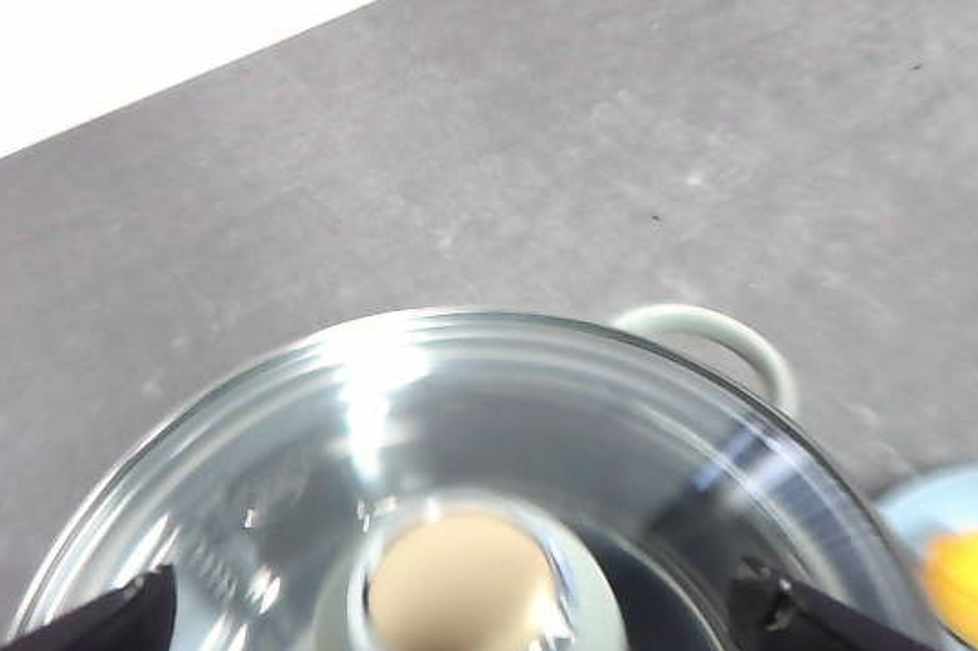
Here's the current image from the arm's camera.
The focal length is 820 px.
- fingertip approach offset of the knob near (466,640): 0.021 m
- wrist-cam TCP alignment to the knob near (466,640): right 0.002 m; down 0.025 m
